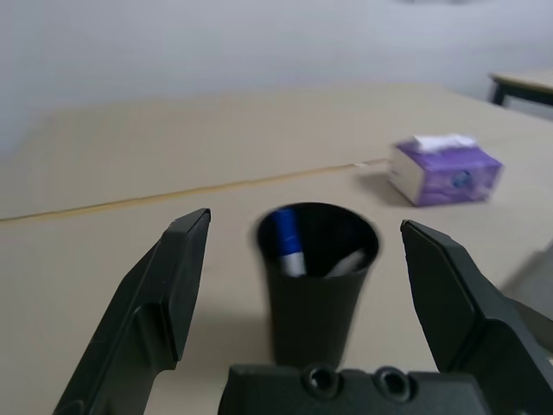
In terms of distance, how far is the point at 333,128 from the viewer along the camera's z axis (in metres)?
0.767

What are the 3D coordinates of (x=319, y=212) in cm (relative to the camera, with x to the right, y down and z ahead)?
(3.2, 0.1, 25.5)

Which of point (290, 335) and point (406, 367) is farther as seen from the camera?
point (406, 367)

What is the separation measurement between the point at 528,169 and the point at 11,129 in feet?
4.412

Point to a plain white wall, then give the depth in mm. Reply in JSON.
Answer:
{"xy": [260, 44], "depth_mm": 1181}

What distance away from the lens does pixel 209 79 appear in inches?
46.06

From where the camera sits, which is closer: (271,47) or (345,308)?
(345,308)

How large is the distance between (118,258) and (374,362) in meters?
0.289

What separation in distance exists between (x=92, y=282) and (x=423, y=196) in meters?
0.420

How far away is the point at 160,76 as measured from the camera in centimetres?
111.1

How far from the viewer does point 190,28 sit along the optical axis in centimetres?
107.9

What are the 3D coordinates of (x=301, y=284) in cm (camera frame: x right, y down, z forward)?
(1.4, 4.3, 19.6)

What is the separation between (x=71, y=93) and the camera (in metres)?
1.049

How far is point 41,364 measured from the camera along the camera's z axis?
0.897 ft

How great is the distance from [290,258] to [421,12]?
5.003 feet

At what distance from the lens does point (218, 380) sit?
26.2 centimetres

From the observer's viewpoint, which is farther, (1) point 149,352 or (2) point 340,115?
(2) point 340,115

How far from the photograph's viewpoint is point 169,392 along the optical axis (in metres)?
0.255
